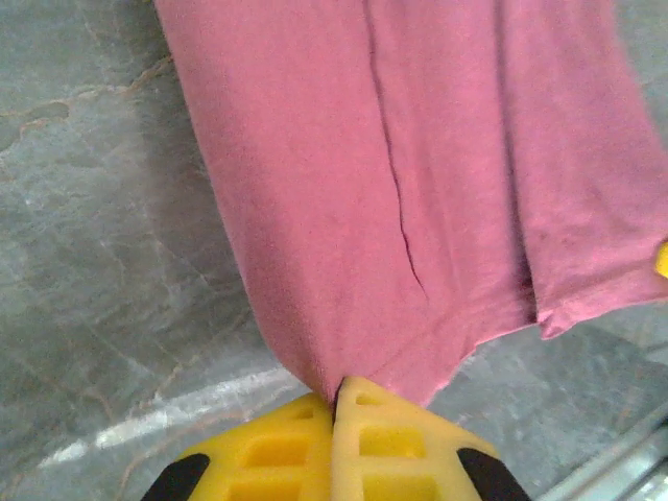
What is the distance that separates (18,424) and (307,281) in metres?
0.09

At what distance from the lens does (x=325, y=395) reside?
3.36 inches

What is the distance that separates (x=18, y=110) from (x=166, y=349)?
0.08m

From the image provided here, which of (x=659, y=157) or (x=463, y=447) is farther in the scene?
(x=659, y=157)

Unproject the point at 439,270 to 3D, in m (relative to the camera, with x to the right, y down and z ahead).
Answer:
(0.048, 0.008, 0.177)

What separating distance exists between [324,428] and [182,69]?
0.11m

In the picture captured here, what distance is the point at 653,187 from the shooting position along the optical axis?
21.6 centimetres

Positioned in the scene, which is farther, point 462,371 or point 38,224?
point 462,371

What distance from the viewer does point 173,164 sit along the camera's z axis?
0.409ft

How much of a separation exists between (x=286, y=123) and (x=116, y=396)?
0.10 meters

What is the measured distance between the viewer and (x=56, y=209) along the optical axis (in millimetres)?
110

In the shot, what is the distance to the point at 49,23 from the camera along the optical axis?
10.8 centimetres

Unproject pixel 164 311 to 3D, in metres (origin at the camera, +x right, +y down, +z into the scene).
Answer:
(-0.050, 0.018, 0.125)

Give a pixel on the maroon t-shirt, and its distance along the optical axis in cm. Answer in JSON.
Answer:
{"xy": [418, 157], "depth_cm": 17.0}

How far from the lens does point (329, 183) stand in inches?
5.85

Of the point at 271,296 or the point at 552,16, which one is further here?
the point at 552,16

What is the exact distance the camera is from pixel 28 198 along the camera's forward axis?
0.351ft

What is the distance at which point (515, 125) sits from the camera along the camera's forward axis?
193 mm
